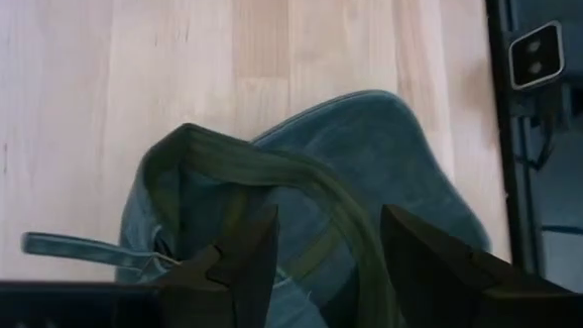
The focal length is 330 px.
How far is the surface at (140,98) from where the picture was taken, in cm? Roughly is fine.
25 centimetres.
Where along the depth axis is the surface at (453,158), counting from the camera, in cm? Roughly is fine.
29 centimetres.
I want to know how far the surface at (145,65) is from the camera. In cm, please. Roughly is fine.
25 centimetres.
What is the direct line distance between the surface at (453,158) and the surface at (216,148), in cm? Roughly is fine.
21 centimetres.
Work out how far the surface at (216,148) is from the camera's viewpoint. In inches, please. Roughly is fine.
9 inches.
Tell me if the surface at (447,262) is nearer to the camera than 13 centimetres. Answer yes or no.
Yes.
